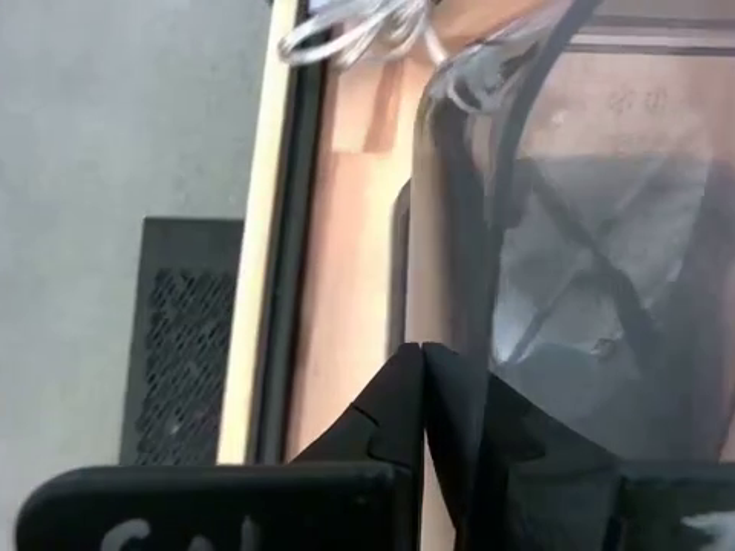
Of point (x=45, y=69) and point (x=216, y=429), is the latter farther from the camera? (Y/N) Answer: N
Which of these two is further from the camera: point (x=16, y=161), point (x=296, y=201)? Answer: point (x=16, y=161)
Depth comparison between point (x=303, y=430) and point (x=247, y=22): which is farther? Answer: point (x=247, y=22)
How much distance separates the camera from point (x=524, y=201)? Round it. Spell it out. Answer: fifteen centimetres
